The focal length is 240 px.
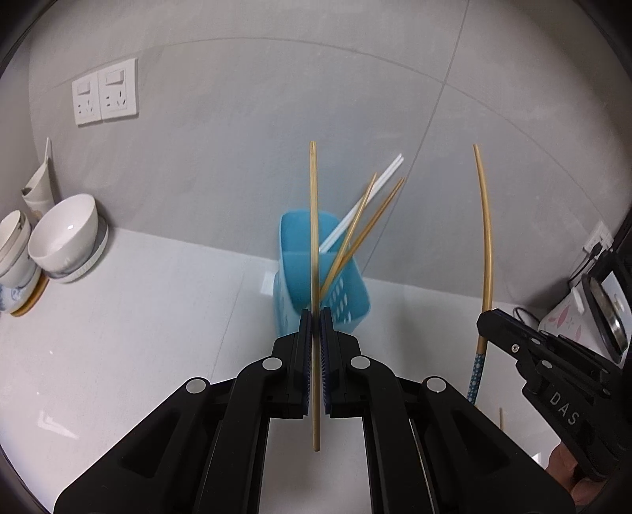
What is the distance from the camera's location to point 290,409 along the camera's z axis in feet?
0.217

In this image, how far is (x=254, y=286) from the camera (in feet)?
1.217

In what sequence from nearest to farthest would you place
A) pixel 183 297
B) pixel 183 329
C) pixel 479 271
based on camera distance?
1. pixel 183 329
2. pixel 183 297
3. pixel 479 271

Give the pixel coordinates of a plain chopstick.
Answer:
(313, 221)

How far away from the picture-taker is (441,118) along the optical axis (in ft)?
0.715

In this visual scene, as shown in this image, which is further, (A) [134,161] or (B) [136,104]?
(A) [134,161]

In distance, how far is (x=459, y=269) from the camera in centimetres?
38.7

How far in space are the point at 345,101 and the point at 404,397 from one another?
267mm

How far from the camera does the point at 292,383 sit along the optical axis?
0.240ft

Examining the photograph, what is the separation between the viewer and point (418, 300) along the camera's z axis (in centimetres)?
41.3

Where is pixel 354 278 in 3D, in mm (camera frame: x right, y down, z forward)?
(44, 20, 265)

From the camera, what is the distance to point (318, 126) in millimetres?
247

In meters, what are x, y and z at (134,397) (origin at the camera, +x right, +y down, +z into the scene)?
(-0.230, 0.176, 0.209)

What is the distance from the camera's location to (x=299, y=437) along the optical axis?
0.233 meters

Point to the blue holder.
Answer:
(322, 272)

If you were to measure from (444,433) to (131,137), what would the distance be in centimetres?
43.0

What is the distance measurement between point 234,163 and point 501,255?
0.469 m

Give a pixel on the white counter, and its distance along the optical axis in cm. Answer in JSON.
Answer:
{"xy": [158, 316], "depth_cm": 29.6}

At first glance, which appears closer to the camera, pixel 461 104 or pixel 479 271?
pixel 461 104

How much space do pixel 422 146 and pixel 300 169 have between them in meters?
0.153
